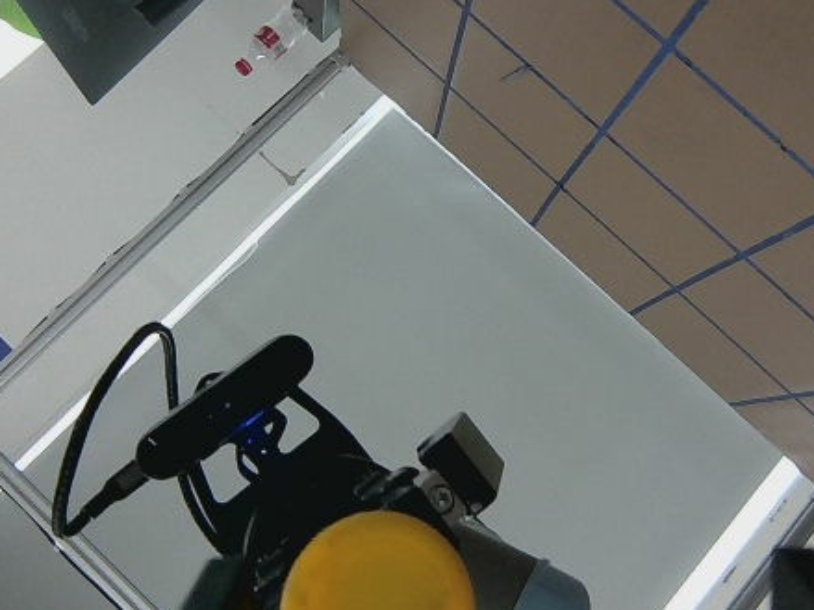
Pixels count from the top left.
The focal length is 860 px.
Give the pixel coordinates of a yellow cap.
column 373, row 609

